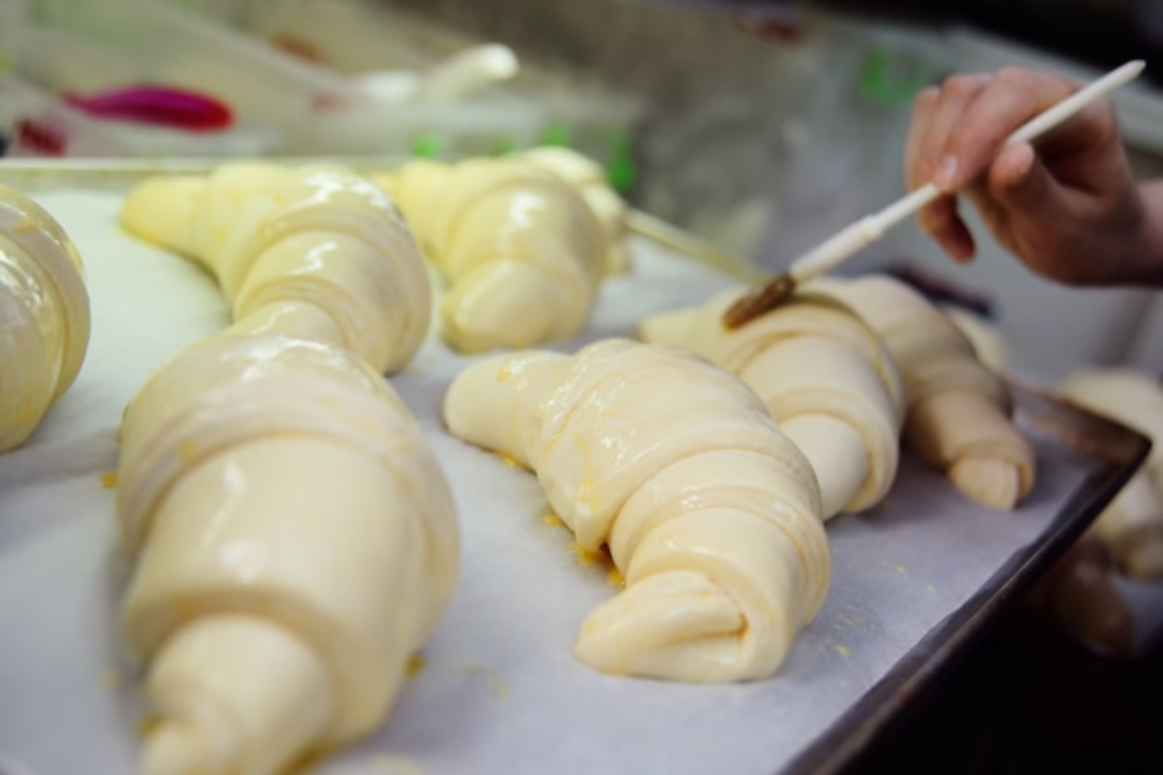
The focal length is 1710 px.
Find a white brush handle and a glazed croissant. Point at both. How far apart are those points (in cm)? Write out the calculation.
White brush handle: pixel (929, 194), depth ≈ 65.4 cm
Glazed croissant: pixel (664, 502), depth ≈ 52.8 cm
Offset across the image ≈ 15.3 cm
Depth offset = 65.4 - 52.8 = 12.6 cm
Straight-line distance = sqrt(offset across the image^2 + depth offset^2) = sqrt(15.3^2 + 12.6^2) = 19.8 cm
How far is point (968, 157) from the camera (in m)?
0.66
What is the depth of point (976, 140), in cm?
65.5
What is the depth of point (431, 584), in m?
0.47
